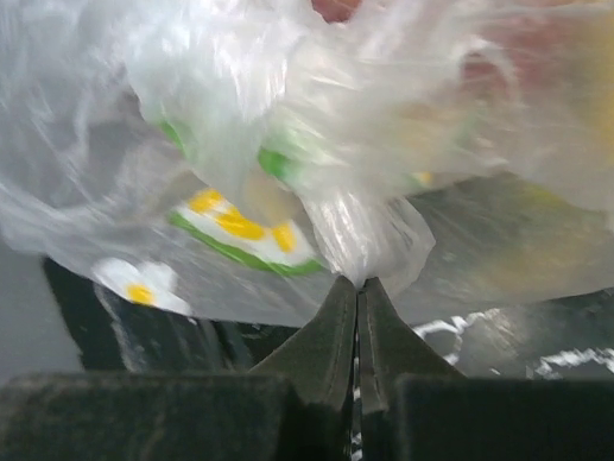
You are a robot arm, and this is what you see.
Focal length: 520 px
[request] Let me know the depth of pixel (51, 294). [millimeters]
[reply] The camera is 436 millimeters from pixel (51, 294).
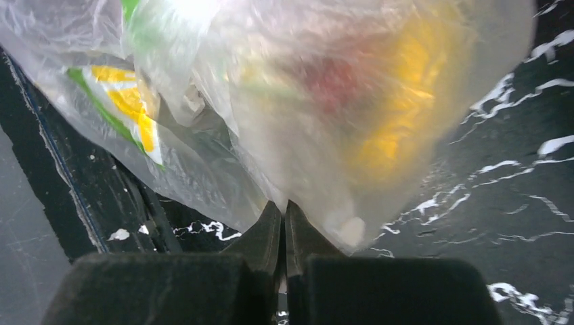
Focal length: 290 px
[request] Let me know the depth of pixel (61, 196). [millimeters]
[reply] The camera is 332 millimeters from pixel (61, 196).
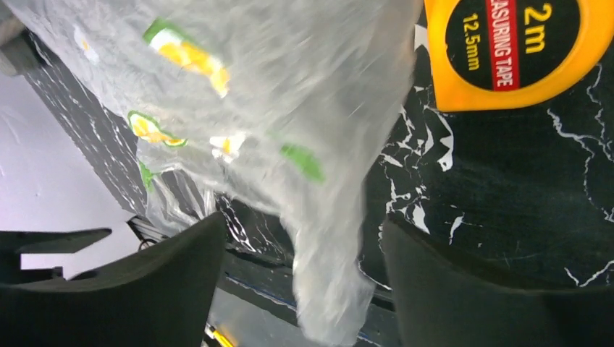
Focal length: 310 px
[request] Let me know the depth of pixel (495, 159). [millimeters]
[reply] The camera is 154 millimeters from pixel (495, 159).
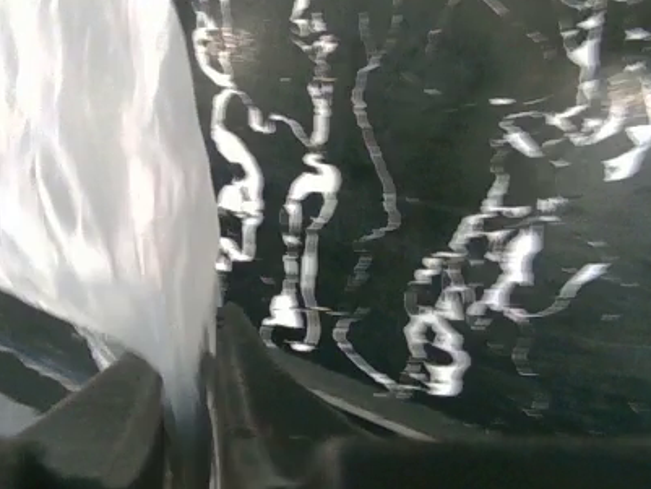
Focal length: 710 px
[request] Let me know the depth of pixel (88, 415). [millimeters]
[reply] The camera is 82 millimeters from pixel (88, 415).
